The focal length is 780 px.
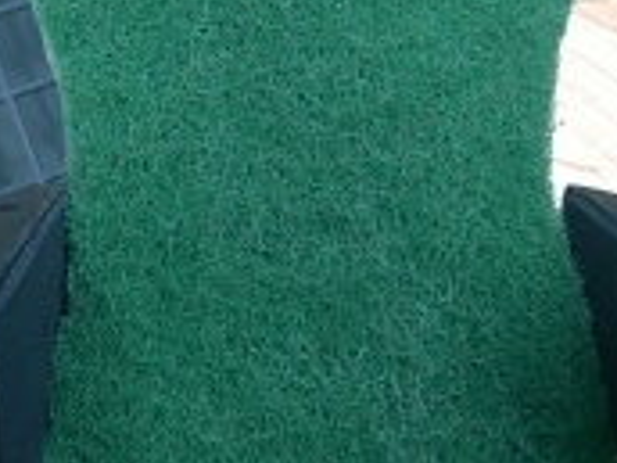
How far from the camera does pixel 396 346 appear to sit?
0.261 feet

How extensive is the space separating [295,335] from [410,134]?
0.082ft

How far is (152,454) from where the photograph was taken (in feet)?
0.248

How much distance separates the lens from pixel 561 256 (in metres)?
0.087

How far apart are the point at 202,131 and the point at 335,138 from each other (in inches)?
0.57

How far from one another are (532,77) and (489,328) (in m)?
0.029

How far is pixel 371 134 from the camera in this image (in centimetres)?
8.5

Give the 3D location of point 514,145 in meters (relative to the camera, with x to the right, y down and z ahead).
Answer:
(0.022, -0.010, 0.087)

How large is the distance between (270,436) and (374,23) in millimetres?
47

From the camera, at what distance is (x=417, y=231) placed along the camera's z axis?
0.271 feet

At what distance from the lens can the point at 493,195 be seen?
0.279 feet

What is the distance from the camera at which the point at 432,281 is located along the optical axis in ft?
0.267

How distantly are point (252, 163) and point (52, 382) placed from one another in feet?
0.102

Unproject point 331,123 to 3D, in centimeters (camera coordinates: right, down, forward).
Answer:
(0.2, -1.2, 8.5)

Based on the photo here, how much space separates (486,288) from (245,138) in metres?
0.030

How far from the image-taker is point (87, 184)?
3.28 inches

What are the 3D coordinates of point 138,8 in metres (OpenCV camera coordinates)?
(-0.019, -0.025, 0.087)

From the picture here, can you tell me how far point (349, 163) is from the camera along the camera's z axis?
0.275 feet
